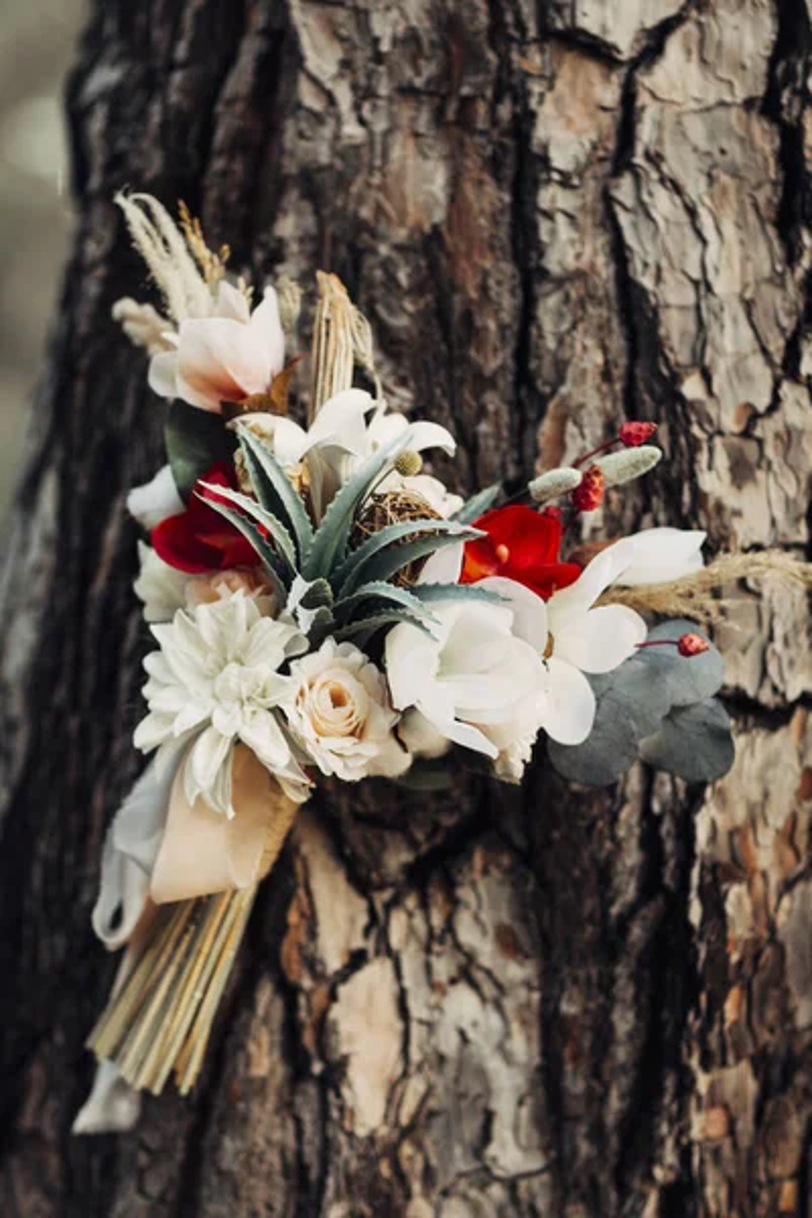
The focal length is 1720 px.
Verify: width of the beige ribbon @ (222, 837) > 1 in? Yes.
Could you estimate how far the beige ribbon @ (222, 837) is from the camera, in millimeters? 667 mm, roughly.
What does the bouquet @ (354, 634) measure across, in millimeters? It's about 241 mm across.
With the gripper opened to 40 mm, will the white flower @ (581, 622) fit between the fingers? No.
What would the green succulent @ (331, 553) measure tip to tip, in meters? Around 0.115 m, longest side.
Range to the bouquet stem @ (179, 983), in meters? It's about 0.717 m away.
